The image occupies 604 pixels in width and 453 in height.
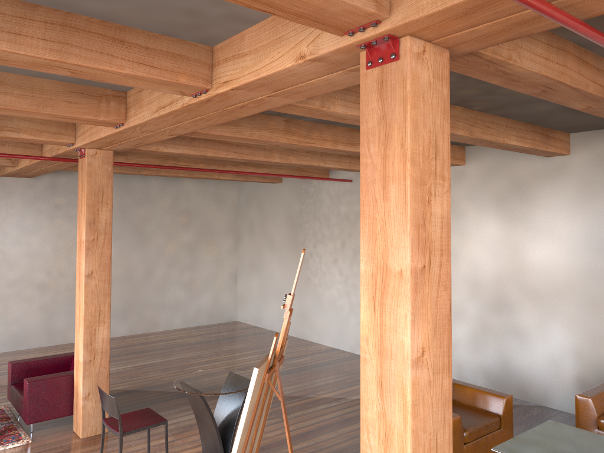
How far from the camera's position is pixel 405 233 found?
2.19m

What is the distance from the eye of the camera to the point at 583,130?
6196 mm

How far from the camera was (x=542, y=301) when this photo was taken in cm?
661

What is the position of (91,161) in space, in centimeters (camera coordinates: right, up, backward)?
(-228, 44, -565)

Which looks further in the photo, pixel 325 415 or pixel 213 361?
pixel 213 361

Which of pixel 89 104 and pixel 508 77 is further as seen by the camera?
pixel 89 104

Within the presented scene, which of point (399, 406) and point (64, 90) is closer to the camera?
point (399, 406)

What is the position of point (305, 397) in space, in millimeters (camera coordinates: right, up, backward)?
(42, -2556, -6830)

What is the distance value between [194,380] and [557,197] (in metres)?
4.83

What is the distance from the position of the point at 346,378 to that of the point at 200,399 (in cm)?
385

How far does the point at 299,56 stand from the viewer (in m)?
2.59

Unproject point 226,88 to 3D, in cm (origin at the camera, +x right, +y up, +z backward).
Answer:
(-46, 68, -314)

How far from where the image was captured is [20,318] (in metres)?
9.35

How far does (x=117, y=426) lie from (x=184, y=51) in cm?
288

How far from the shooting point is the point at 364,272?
2.37 meters

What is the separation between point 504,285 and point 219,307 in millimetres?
6829

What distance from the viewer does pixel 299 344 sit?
9.85 m

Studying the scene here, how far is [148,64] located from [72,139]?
296 cm

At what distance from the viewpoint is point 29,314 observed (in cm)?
945

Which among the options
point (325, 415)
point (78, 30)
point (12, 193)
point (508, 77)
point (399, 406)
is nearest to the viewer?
point (399, 406)

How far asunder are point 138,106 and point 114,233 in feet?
22.4

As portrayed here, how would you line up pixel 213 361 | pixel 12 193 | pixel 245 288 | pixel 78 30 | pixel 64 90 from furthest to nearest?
pixel 245 288 → pixel 12 193 → pixel 213 361 → pixel 64 90 → pixel 78 30

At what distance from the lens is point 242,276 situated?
1204 cm
